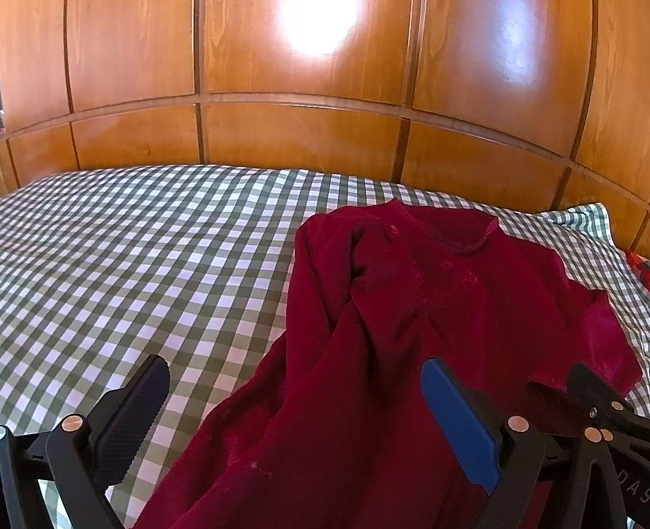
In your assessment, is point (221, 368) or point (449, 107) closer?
point (221, 368)

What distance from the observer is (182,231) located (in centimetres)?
38.4

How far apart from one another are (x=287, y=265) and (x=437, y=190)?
0.409m

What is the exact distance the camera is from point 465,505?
13.9 centimetres

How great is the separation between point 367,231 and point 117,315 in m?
0.262

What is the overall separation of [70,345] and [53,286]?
0.375ft

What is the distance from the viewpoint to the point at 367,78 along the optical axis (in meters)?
0.495

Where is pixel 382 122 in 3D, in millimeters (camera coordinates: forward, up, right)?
(541, 268, 113)

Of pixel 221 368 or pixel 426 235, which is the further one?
pixel 426 235

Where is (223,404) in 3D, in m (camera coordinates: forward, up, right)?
(0.192, -0.097, -0.069)

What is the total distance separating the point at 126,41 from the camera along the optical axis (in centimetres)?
43.4

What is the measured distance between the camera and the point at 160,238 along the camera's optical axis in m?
0.368

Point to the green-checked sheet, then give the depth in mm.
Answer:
(70, 279), 285 mm

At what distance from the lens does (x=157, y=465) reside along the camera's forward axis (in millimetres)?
156

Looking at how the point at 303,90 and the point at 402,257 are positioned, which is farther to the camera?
the point at 303,90

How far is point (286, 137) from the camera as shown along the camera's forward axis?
57.5 cm

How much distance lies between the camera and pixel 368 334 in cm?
23.0

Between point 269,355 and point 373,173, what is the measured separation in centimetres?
46.6
